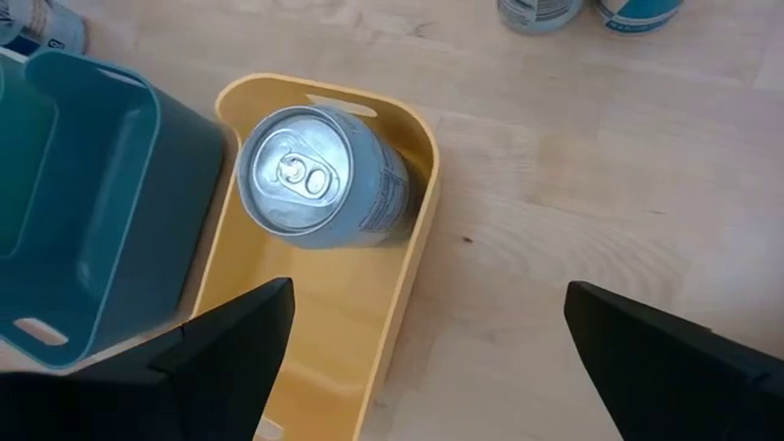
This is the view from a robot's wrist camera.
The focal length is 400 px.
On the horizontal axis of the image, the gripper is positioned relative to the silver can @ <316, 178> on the right.
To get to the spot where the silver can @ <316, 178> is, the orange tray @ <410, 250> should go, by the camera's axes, 1.6 inches left, 1.2 inches up and 1.2 inches back.
